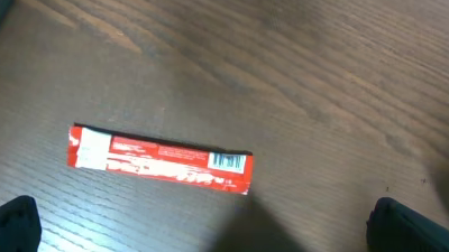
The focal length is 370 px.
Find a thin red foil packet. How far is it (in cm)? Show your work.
Position in the image: (217, 168)
Edges: (69, 144), (252, 174)
Apparent size = √((252 - 69)² + (174 - 144)²) = 185 px
Real size ≈ 16.0 cm
Distance = focal length × real size / apparent size = 370 × 16.0 / 185 = 32.0 cm
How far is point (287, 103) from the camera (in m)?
0.338
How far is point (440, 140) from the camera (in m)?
0.350
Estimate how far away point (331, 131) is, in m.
0.339
